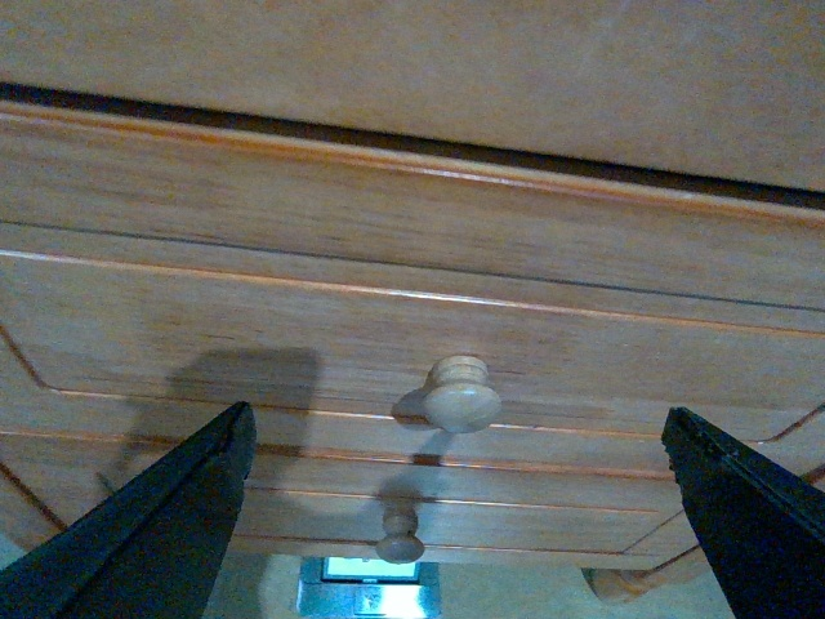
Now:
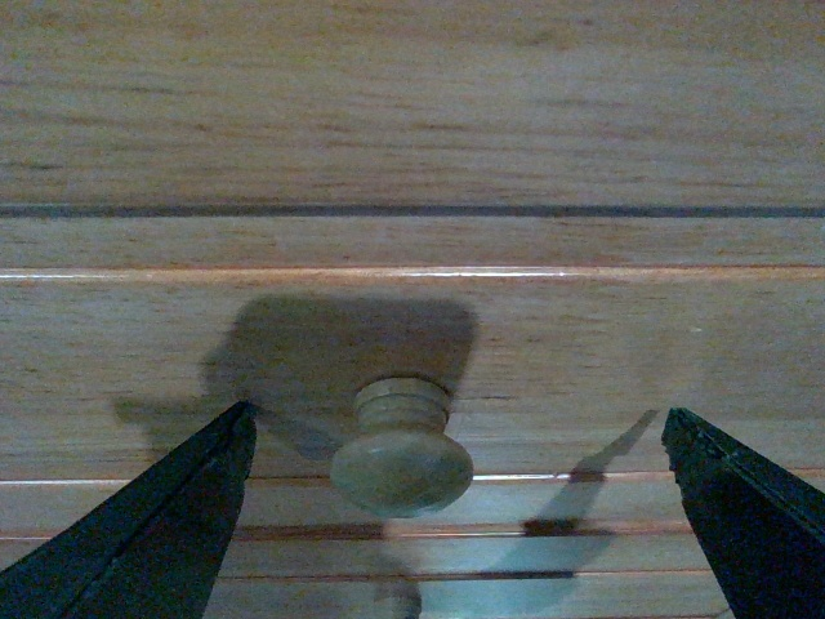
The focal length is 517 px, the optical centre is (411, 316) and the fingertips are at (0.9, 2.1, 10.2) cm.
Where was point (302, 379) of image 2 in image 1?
[409, 351]
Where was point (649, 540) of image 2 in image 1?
[581, 480]
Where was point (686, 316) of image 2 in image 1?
[621, 338]
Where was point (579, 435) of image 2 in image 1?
[554, 401]
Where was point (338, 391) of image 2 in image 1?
[426, 360]
